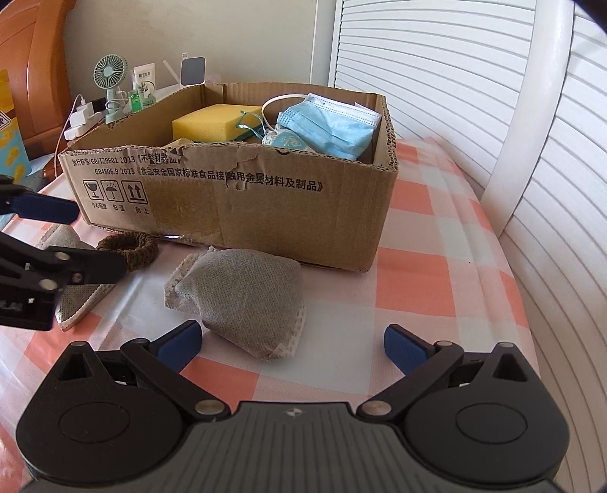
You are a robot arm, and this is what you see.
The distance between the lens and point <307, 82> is 0.825 m.
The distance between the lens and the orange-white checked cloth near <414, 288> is 0.173 m.
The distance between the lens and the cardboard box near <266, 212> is 0.157 m.
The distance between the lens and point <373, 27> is 0.474 m.
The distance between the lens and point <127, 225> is 0.194 m.
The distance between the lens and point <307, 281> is 0.177 m.
